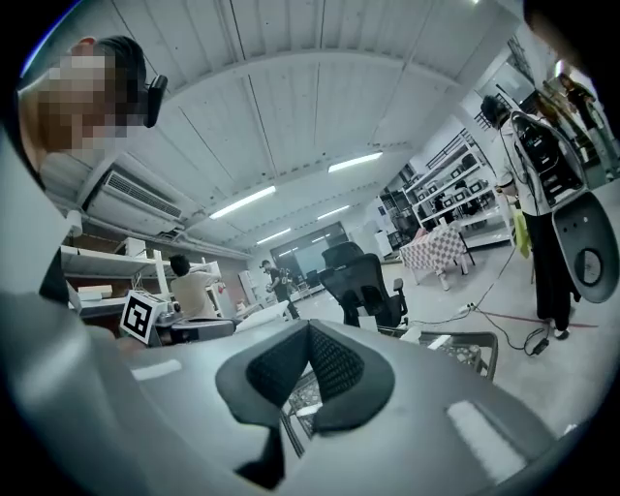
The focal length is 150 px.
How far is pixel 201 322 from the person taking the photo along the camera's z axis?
8.21 inches

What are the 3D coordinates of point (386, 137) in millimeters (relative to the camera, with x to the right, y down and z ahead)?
(1611, -2325, 2445)

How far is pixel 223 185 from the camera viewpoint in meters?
2.12

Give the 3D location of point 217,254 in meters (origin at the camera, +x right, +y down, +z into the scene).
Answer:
(-2.611, 0.220, 3.697)

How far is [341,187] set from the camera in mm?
4076

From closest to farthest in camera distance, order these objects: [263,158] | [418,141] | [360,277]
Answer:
1. [360,277]
2. [263,158]
3. [418,141]

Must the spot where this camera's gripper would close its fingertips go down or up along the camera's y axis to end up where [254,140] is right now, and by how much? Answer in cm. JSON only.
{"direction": "up", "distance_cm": 146.2}

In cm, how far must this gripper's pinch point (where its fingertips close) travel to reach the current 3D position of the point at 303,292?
529.7

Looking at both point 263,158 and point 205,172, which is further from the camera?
point 263,158

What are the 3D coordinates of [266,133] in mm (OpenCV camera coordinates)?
(-568, -1493, 1587)

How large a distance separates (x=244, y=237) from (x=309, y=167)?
3.08 meters

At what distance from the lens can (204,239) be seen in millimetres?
3462

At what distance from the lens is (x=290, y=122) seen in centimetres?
156.1

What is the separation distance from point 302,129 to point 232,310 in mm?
3413

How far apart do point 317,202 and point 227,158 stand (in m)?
3.12

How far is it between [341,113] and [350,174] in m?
1.97

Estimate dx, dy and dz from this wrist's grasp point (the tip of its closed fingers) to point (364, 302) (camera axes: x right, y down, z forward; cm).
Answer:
(44.7, 40.0, 97.9)

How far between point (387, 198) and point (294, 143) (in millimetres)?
4965

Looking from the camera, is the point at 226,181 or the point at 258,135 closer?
the point at 258,135

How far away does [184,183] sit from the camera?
5.370 feet

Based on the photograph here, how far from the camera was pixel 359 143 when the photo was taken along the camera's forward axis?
8.091ft

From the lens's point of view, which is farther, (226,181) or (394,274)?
(394,274)

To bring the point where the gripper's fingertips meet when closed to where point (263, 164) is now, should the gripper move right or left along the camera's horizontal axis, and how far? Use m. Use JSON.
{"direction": "left", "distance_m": 0.739}

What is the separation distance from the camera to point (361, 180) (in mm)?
4126

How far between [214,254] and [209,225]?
114.4 centimetres

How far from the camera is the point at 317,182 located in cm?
332.5

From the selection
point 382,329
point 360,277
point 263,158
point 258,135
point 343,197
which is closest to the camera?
point 382,329
